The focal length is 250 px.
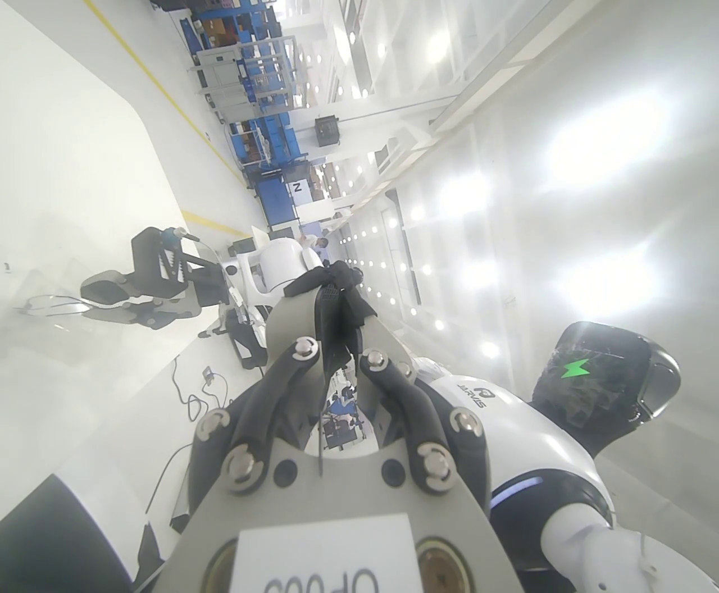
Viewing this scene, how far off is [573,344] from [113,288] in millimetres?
813

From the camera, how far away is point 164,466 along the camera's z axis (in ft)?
3.98

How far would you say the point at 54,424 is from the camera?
0.880 feet

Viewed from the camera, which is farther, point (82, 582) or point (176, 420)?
point (176, 420)

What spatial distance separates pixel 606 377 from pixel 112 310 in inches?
31.37

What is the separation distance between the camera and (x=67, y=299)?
32.6cm

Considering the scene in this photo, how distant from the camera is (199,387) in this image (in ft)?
5.43

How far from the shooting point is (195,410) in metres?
1.55

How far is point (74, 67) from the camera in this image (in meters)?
0.47

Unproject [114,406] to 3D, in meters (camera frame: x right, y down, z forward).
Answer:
(-0.316, 0.153, 0.343)

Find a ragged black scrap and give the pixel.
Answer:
(343, 275)

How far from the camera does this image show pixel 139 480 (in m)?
1.07

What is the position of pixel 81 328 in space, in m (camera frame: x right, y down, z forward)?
(-0.350, 0.045, 0.332)

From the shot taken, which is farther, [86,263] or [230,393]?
[230,393]

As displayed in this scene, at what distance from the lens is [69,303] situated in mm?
325

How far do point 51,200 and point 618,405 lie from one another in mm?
959

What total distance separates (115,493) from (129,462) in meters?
0.57

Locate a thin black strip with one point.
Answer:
[322, 444]

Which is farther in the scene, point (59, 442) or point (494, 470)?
point (494, 470)
